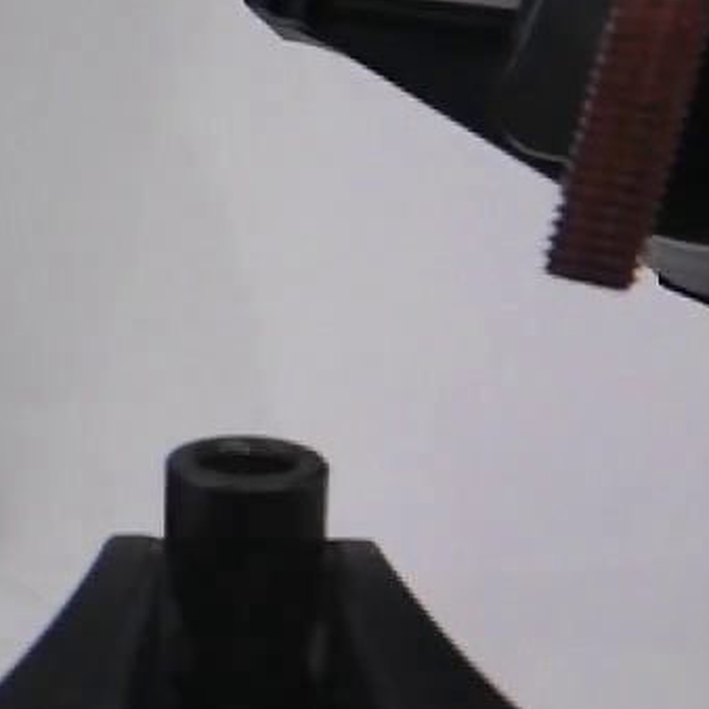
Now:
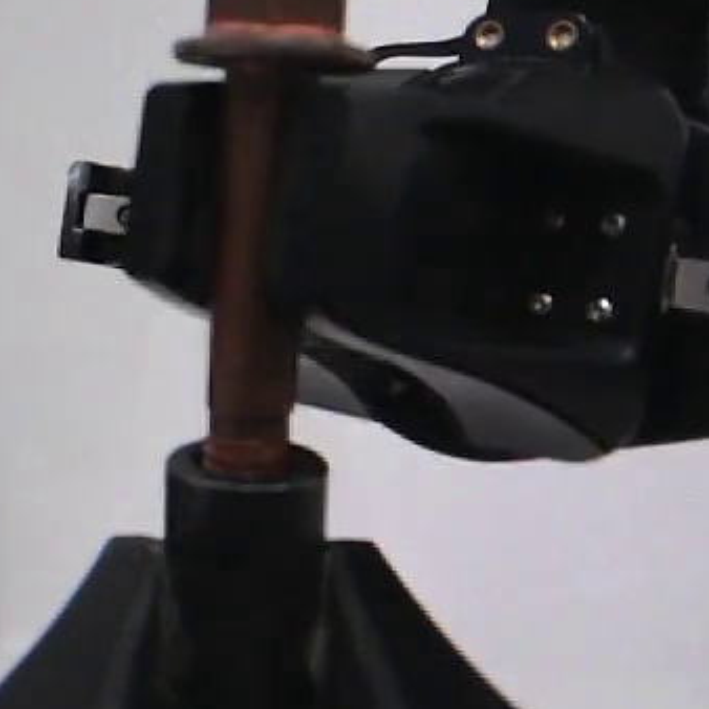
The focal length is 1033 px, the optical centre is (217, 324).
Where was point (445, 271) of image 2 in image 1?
moved
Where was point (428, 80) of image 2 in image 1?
moved
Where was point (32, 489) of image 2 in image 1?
[36, 415]
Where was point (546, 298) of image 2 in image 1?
moved
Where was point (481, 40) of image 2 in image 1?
moved
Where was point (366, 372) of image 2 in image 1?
moved
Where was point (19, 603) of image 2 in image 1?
[15, 526]
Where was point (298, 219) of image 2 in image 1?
moved
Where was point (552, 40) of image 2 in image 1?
moved
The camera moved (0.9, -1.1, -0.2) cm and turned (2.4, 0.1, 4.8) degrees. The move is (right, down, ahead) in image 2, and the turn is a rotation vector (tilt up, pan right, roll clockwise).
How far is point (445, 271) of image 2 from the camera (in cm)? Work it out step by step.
In image 1: it moved, so can't triangulate
Estimated depth ≈ 12.5 cm
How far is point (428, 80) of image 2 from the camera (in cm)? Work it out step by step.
In image 1: it moved, so can't triangulate
Estimated depth ≈ 12.1 cm
